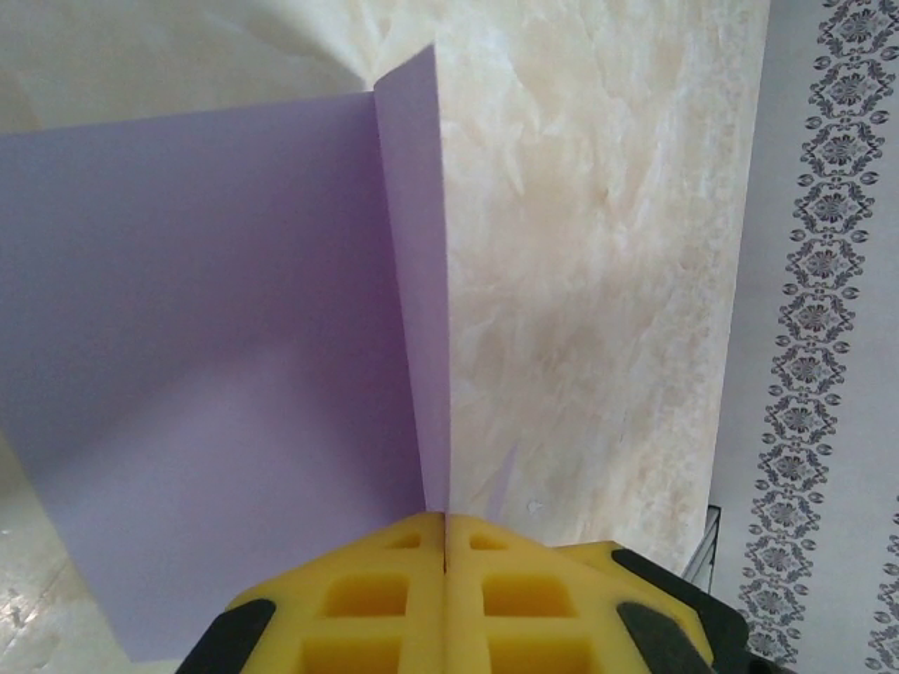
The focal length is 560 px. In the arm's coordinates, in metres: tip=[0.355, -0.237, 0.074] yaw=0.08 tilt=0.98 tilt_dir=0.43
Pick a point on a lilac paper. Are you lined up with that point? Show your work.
Lilac paper: at (408, 91)
Going straight down, the gripper lands at: (239, 464)
Error right in the picture ≈ 0.049 m
Error up in the picture ≈ 0.090 m
Picture right, in the arm's axes = (cos(yaw), sin(yaw)) = (cos(0.08), sin(0.08)) = (0.997, 0.080)
Picture up, in the arm's axes = (-sin(yaw), cos(yaw)) = (-0.080, 0.997)
Move = error right × picture right + error up × picture up = 0.049 × (0.997, 0.080) + 0.090 × (-0.080, 0.997) = (0.042, 0.094) m
Goal = tip + move = (0.355, -0.237) + (0.042, 0.094) = (0.397, -0.143) m
Distance to move = √(0.042² + 0.094²) = 0.103 m
Lined up (within 0.02 m)? 0.103 ≥ 0.02, so no
